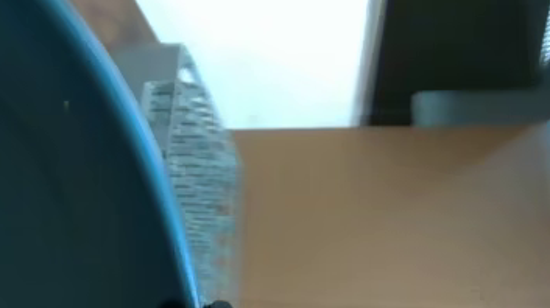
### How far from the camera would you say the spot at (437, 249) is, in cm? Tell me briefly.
The camera sees the spot at (437, 249) at a depth of 123.4 centimeters.

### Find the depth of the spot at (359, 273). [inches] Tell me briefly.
Looking through the camera, the spot at (359, 273) is about 48.5 inches away.

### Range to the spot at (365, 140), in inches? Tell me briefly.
Looking through the camera, the spot at (365, 140) is about 52.7 inches away.

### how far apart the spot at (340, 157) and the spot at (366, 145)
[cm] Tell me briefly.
The straight-line distance between the spot at (340, 157) and the spot at (366, 145) is 7.3 centimeters.

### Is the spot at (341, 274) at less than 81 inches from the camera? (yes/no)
Yes.

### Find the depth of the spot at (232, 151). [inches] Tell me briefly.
Seen from the camera, the spot at (232, 151) lies at a depth of 43.0 inches.

